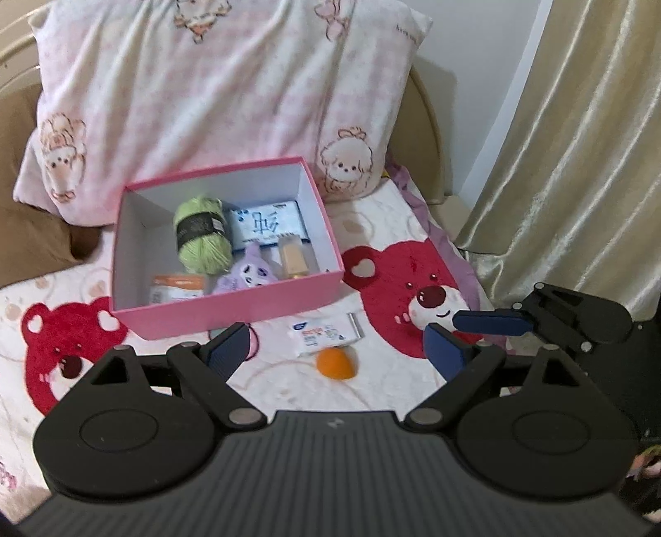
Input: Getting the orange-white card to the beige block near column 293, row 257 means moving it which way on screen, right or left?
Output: Right.
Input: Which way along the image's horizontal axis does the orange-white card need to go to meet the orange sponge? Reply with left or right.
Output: Right.
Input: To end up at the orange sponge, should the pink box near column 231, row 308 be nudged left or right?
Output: Right.
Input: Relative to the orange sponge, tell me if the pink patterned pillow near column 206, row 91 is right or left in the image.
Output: Left.
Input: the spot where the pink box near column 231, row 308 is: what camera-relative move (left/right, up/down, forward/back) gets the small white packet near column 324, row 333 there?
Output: Left by 10.7 cm / up by 3.9 cm / back by 4.9 cm.
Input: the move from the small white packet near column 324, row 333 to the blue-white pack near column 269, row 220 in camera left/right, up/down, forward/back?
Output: Left by 9.1 cm / up by 15.8 cm / forward by 8.1 cm.
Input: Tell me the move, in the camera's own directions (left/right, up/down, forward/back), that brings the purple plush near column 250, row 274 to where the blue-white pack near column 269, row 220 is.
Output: Right by 1.0 cm / up by 8.1 cm / forward by 7.2 cm.
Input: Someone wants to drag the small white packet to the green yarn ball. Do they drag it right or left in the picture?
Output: Left.
